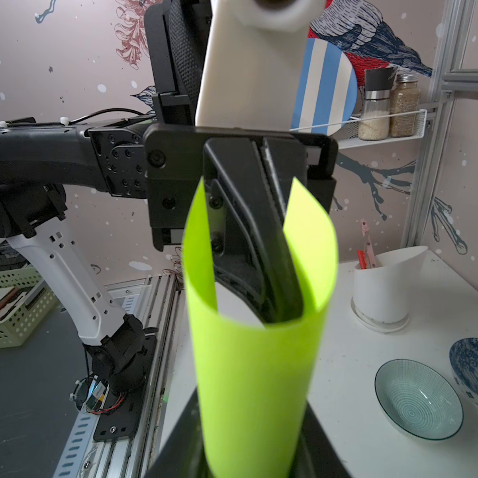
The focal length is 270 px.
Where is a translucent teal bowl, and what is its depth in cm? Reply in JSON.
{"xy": [417, 397], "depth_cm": 42.5}
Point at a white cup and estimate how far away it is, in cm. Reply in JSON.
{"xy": [385, 284], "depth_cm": 50.1}
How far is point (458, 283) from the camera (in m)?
0.649
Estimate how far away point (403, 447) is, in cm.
39.6
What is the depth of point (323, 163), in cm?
15.5
